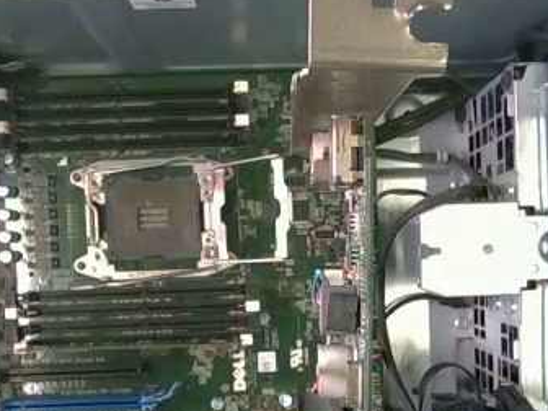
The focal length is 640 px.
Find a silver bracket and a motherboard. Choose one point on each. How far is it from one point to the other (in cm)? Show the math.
Silver bracket: pixel (485, 248), depth ~ 33.7 cm
Motherboard: pixel (139, 265), depth ~ 40.7 cm
Difference across the image ~ 19.9 cm
Depth difference = 40.7 - 33.7 = 7.0 cm
Total distance = sqrt(difference across the image**2 + depth difference**2) = sqrt(19.9**2 + 7.0**2) = 21.1 cm
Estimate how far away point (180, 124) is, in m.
0.404
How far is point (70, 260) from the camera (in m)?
0.406
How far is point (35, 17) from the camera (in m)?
0.301
